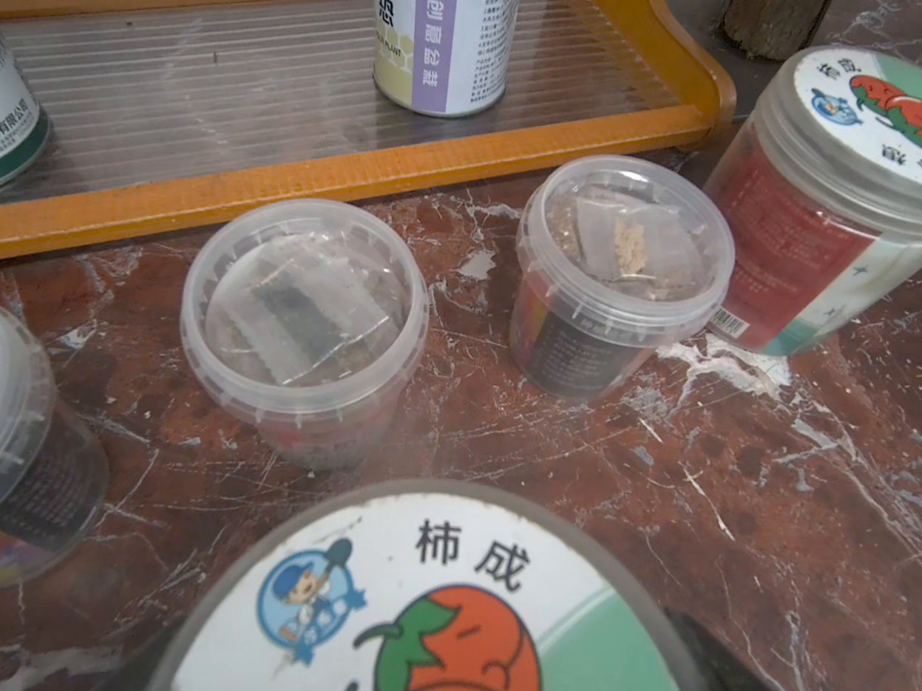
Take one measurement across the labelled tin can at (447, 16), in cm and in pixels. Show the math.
Actual size ≈ 6.7 cm
Edges: (375, 16), (514, 16)
Size in pixels = 514 - 375 = 139 px
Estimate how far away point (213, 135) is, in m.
0.263
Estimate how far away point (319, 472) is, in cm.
18.1
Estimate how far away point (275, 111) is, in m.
0.276
